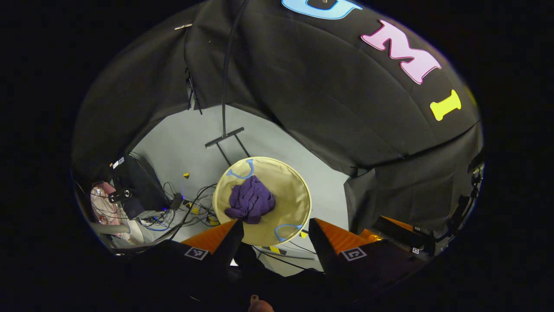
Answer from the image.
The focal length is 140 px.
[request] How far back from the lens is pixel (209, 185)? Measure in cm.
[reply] 77 centimetres.
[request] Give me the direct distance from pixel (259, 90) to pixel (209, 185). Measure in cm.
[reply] 73 centimetres.
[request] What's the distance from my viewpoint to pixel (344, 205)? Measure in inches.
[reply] 43 inches.
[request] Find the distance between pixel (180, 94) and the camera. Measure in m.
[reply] 0.75 metres.
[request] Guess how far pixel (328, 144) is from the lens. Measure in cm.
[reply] 97 centimetres.
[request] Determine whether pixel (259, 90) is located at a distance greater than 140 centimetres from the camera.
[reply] No.
